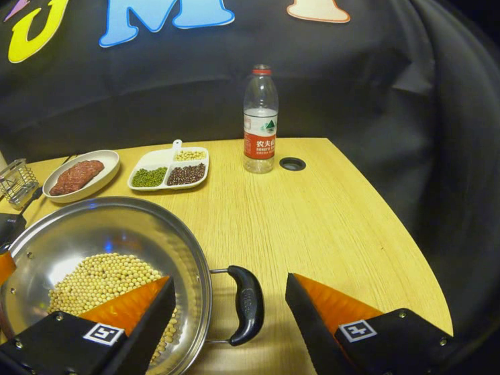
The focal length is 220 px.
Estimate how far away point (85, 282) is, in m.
0.206
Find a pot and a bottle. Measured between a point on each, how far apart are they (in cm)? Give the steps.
Pot: at (105, 225), depth ~ 25.1 cm
Bottle: at (260, 97), depth ~ 32.2 cm
Gap in the image plane ~ 31.4 cm
Depth gap = 32.2 - 25.1 = 7.1 cm
Distance = sqrt(gap in the image plane**2 + depth gap**2) = sqrt(31.4**2 + 7.1**2) = 32.2 cm
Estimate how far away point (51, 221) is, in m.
0.222
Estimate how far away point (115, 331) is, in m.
0.065
